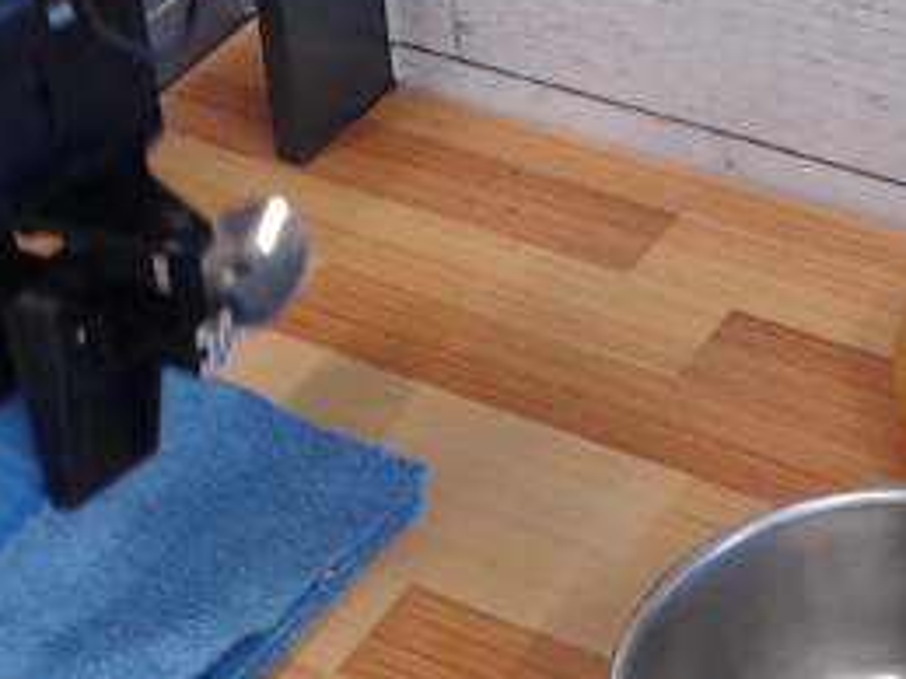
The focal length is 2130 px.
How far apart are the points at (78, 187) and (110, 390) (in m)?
0.045
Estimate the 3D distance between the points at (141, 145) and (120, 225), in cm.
3.4
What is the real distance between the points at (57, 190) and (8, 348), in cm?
5.9
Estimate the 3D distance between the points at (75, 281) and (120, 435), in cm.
4.4
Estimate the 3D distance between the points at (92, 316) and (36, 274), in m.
0.017
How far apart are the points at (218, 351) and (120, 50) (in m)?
0.061
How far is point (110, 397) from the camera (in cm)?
42.8
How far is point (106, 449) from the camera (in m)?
0.433
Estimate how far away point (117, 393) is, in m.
0.430
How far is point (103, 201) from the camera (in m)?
0.396
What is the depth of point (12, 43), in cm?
38.3
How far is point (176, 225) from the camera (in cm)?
38.9
